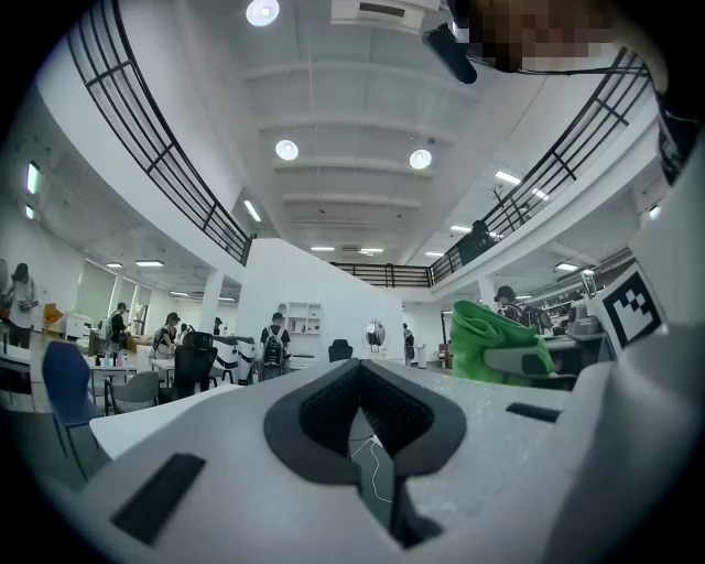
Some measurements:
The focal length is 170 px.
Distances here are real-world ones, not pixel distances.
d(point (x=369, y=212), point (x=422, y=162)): 3.24 metres
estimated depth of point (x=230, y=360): 2.03 metres
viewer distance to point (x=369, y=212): 6.20 metres
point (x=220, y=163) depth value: 2.50 metres
